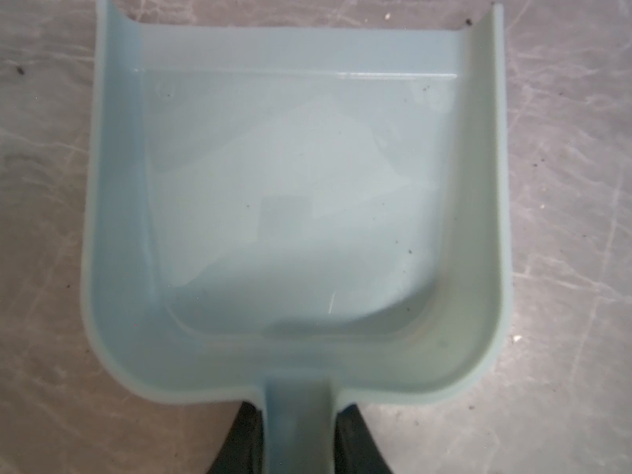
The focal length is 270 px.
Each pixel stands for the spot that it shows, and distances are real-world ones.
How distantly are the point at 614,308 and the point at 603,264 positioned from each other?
0.051 ft

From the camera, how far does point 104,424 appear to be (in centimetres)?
9.4

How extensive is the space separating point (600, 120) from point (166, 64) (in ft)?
0.528

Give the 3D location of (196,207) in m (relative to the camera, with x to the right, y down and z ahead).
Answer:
(-0.043, -0.010, 0.092)

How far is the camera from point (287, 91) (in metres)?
0.095

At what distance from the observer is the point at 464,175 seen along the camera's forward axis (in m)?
0.099

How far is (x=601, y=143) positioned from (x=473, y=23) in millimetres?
64

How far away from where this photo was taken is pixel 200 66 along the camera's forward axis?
92 mm

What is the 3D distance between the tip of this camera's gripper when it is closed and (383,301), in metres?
0.042

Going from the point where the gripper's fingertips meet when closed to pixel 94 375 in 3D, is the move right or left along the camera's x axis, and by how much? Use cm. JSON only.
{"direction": "left", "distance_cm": 7.5}

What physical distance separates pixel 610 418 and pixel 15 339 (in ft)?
0.731

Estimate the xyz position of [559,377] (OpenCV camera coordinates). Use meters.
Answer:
(0.090, 0.049, 0.106)

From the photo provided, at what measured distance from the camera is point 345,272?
0.317 feet

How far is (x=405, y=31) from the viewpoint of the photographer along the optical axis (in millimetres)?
100

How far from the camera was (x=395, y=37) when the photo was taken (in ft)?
0.326

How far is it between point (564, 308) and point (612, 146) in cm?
6.0

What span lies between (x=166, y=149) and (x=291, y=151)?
4.5 cm

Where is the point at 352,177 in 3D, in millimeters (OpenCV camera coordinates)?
(13, -20, 97)

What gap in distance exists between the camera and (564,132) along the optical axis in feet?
0.345

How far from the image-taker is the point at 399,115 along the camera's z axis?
98 mm

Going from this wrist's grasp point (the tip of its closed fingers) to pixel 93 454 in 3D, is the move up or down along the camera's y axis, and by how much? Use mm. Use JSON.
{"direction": "down", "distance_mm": 26}

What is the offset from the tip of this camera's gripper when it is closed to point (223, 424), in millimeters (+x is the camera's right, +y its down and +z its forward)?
(-27, 16, 3)
